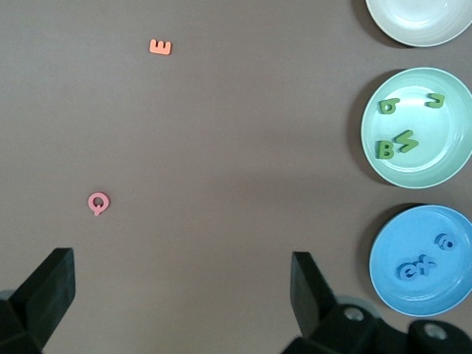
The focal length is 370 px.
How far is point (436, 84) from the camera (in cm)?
59.9
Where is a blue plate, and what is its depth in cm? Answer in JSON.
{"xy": [426, 253], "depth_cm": 63.7}
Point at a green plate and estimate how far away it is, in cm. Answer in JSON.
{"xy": [420, 135], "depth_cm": 61.5}
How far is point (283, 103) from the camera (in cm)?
60.3
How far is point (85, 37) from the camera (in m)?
0.576
